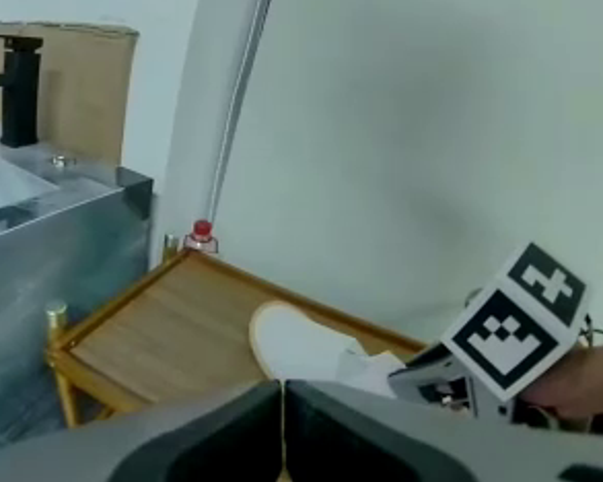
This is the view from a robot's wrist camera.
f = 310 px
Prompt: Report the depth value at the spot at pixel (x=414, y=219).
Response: 57.7 cm

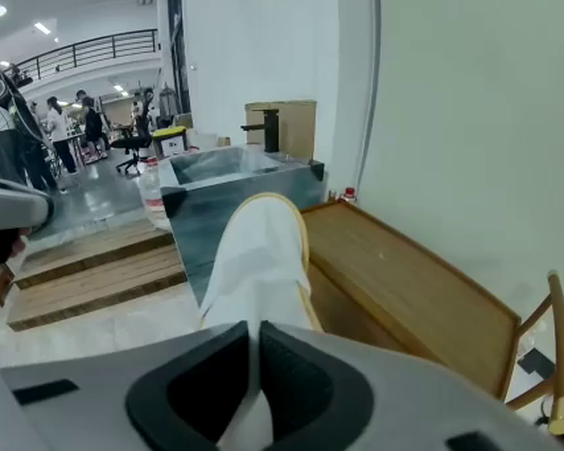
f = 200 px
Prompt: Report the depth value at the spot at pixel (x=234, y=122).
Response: 127.3 cm

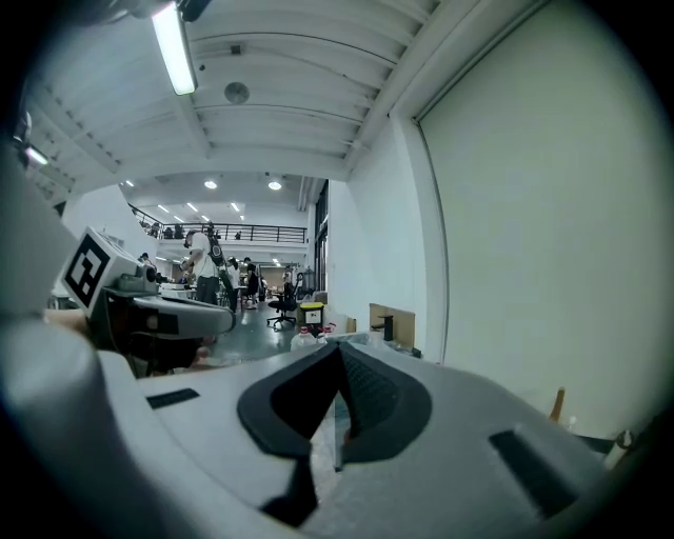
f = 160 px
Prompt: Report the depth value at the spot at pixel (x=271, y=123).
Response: 142.0 cm

